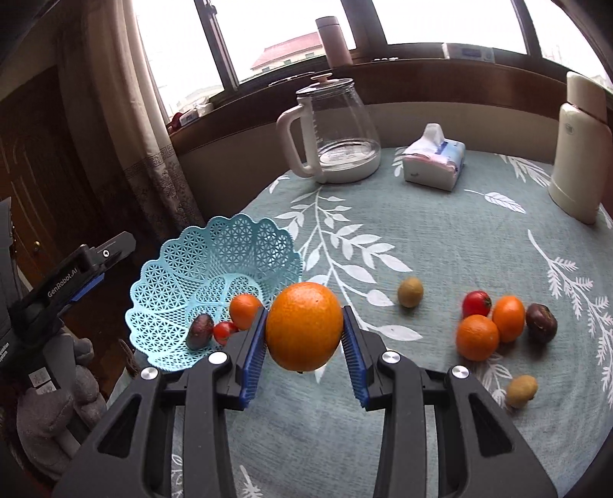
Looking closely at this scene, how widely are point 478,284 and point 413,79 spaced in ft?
1.653

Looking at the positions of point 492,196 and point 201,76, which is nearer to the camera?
point 492,196

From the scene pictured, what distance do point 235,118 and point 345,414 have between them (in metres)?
0.817

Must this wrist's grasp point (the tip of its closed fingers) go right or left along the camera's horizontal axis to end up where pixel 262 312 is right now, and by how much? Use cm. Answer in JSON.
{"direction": "left", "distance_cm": 2.1}

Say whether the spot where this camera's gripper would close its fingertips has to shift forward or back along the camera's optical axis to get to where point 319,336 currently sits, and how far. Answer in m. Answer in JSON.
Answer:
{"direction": "back", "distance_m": 0.035}

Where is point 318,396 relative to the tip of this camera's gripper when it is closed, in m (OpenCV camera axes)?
(0.011, 0.083, 0.042)

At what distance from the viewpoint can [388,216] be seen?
1.019 feet

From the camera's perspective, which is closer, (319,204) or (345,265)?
(345,265)

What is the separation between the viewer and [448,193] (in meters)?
0.316

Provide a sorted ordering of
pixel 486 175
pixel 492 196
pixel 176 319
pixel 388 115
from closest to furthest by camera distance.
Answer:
pixel 176 319
pixel 492 196
pixel 486 175
pixel 388 115

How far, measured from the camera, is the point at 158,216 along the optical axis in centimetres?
96.6

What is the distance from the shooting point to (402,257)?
0.257 metres

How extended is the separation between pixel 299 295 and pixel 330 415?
12.4cm

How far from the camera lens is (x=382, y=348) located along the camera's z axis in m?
0.083

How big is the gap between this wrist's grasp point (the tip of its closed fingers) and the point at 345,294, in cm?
12.4

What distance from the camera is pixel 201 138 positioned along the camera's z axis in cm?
77.6

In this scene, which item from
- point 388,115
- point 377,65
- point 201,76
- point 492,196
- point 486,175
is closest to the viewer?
point 492,196

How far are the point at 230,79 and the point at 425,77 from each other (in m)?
0.676

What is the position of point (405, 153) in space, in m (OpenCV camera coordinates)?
(0.174, -0.171, 0.353)

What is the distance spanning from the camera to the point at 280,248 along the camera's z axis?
0.913 feet

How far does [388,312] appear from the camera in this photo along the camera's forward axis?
21.4 cm

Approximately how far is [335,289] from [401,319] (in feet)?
0.263

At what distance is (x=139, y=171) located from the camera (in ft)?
2.738

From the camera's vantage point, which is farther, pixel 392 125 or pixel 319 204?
pixel 392 125

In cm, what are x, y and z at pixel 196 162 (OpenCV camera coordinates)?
(-45.5, -37.9, 87.0)

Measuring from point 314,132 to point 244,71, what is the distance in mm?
634

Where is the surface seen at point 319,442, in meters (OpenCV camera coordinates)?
(0.012, 0.146, 0.138)
